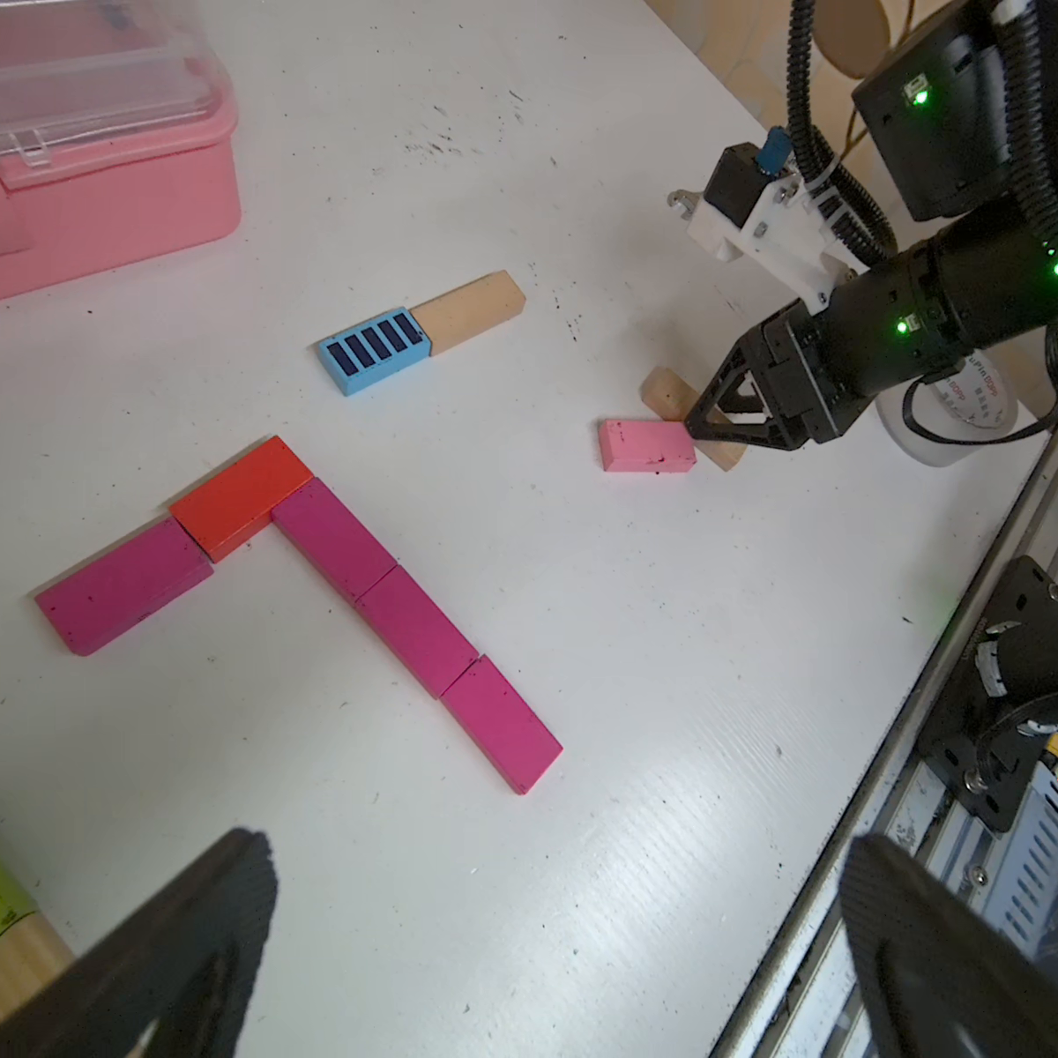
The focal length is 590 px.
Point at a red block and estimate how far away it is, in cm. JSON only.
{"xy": [240, 495], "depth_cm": 28.5}
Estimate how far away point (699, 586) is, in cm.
36.1
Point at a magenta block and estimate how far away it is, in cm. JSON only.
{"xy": [125, 587], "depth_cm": 25.8}
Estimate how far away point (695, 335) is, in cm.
43.6
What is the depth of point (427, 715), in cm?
28.8
